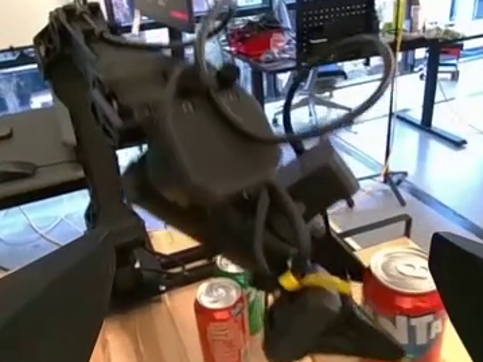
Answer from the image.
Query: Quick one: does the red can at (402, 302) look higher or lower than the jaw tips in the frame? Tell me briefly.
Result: The red can at (402, 302) is lower in the frame.
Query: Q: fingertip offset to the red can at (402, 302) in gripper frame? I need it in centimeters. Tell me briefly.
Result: Travel 10.7 cm right, 14.7 cm down and 17.1 cm forward.
